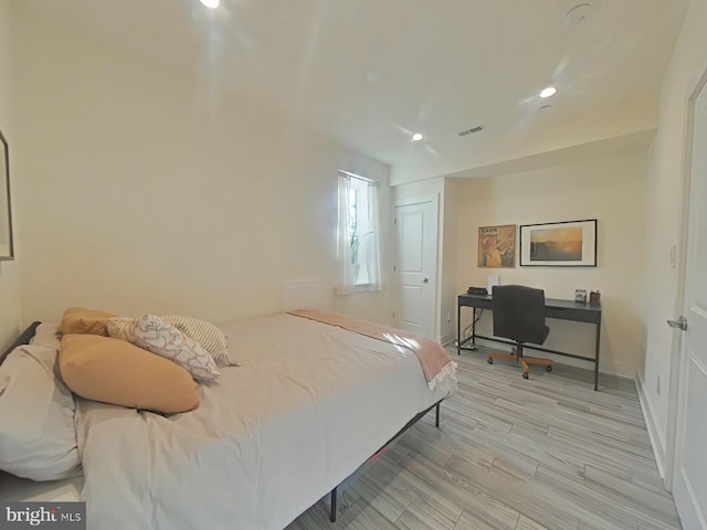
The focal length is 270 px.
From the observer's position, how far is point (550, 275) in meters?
3.32

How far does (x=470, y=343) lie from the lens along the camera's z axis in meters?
3.92

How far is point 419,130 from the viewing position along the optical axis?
3.07m

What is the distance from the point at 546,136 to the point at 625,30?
1172mm

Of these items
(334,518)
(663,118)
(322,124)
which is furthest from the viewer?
(322,124)

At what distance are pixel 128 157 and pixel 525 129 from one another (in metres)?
3.64

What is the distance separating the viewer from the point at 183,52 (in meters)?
1.98

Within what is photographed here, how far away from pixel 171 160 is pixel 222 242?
2.46 ft

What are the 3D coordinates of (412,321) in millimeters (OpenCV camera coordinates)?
(902, 869, 4164)

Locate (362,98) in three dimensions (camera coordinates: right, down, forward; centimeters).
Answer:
(9, -152, 249)

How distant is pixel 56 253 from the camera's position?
176 cm

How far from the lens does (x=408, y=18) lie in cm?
164

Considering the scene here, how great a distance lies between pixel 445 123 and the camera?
287 centimetres

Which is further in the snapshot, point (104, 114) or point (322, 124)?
point (322, 124)

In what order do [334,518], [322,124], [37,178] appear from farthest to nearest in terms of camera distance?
1. [322,124]
2. [37,178]
3. [334,518]

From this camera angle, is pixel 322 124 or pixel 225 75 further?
pixel 322 124

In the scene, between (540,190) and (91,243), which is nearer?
(91,243)

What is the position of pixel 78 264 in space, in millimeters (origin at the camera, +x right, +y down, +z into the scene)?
(-1839, -4, 1827)

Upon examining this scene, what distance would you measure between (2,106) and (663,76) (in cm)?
425

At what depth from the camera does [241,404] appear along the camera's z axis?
3.53 feet

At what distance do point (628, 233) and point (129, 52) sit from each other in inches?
187

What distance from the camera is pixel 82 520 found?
2.17ft

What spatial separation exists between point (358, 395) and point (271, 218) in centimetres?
210
